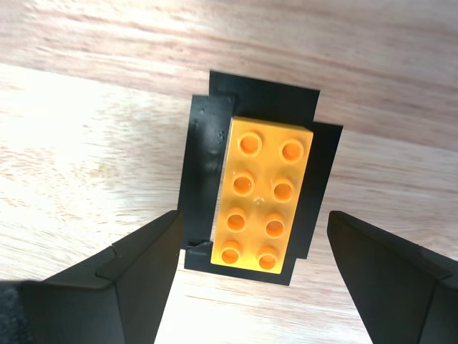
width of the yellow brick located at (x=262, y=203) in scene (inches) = 1.3
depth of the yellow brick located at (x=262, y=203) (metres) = 0.119
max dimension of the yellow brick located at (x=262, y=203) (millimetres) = 67
